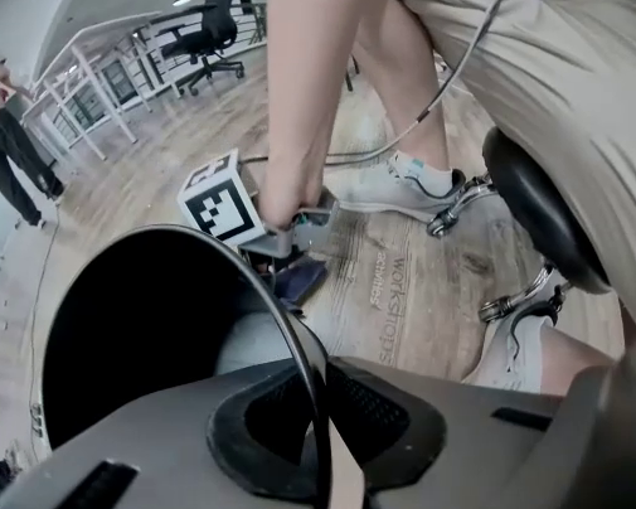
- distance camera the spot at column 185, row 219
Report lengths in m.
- 0.445 m
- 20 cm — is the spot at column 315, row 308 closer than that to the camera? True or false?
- false
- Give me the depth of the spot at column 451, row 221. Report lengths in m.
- 0.332 m
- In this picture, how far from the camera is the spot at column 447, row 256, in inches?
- 13.4 in
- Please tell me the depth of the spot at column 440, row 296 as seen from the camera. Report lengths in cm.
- 30.5 cm
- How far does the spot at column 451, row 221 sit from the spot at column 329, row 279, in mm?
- 270 mm
